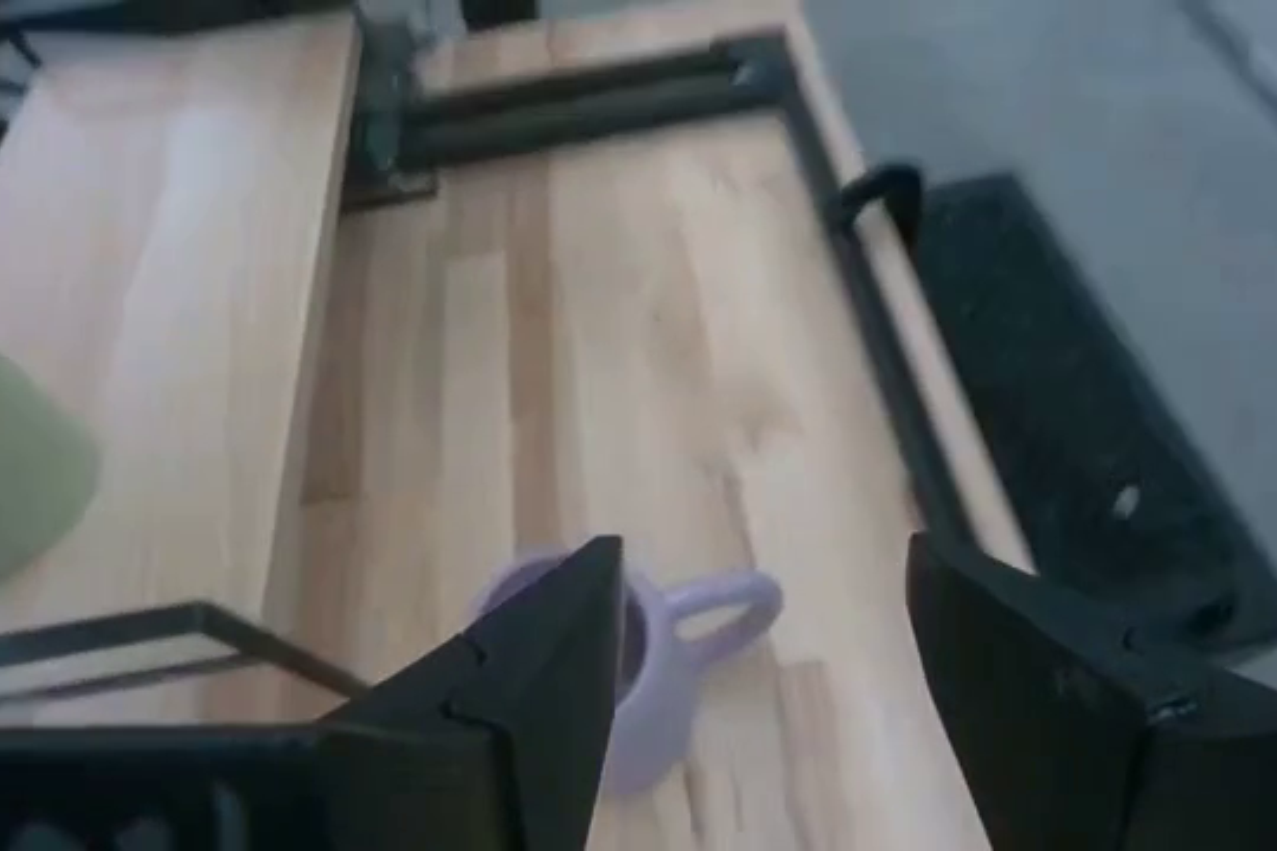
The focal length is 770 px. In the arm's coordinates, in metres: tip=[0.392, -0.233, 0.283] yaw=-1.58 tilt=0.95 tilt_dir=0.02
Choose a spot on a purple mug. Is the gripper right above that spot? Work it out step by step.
Purple mug: at (660, 660)
Where the gripper would land: (740, 821)
Error right in the image ≈ -0.029 m
Error up in the image ≈ 0.043 m
Image right, in the arm's axes = (cos(yaw), sin(yaw)) = (cos(-1.58), sin(-1.58)) = (-0.009, -1.000)
Image up, in the arm's axes = (-sin(yaw), cos(yaw)) = (1.000, -0.009)
Move = error right × image right + error up × image up = -0.029 × (-0.009, -1.000) + 0.043 × (1.000, -0.009) = (0.043, 0.029) m
Goal = tip + move = (0.392, -0.233) + (0.043, 0.029) = (0.435, -0.204) m
Distance to move = √(0.043² + 0.029²) = 0.052 m
Lined up (within 0.02 m)? 0.052 ≥ 0.02, so no
